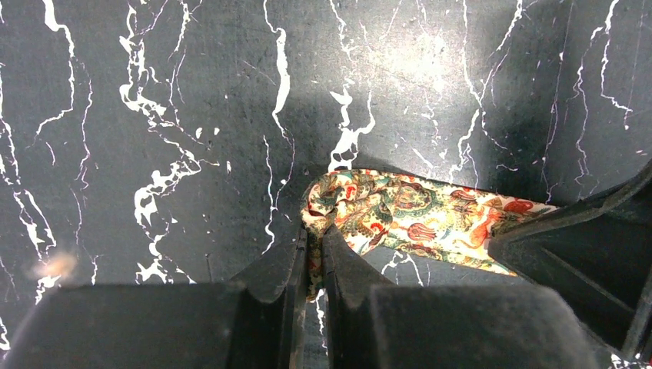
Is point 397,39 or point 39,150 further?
point 39,150

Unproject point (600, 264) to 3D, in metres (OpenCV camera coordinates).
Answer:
(0.124, 0.034, 0.145)

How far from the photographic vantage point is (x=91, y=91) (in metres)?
0.21

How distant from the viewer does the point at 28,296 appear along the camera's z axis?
25.5cm

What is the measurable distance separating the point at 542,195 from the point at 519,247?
49 mm

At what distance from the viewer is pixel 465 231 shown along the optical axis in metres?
0.20

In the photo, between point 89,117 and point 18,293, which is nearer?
point 89,117

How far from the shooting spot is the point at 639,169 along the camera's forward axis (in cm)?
19.9

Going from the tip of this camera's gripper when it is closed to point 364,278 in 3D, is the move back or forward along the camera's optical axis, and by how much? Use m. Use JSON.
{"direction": "back", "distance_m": 0.068}

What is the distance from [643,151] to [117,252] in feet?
1.15

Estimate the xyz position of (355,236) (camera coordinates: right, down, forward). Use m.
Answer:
(0.018, 0.024, 0.165)

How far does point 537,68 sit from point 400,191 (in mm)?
104

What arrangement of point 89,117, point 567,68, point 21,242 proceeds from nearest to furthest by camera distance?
point 567,68 → point 89,117 → point 21,242

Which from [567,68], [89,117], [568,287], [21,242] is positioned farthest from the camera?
[21,242]

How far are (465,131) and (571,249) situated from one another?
0.274ft

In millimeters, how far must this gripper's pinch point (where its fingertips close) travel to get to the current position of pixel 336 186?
23

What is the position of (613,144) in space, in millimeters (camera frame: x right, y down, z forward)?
(176, -26, 196)

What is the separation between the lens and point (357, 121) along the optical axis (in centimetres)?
20.4

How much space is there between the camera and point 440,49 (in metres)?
0.19

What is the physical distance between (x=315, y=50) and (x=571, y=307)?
0.19 meters

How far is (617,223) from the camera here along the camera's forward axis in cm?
13.4

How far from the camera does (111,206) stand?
0.754 feet

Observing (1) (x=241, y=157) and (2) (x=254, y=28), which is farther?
(1) (x=241, y=157)

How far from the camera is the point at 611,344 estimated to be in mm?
140

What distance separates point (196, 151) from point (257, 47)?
0.249 feet

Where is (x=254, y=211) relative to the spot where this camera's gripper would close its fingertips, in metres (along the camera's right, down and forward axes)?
(-0.041, -0.002, 0.074)

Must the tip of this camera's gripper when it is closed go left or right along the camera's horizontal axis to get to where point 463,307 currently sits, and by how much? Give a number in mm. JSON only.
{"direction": "right", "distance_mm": 16}
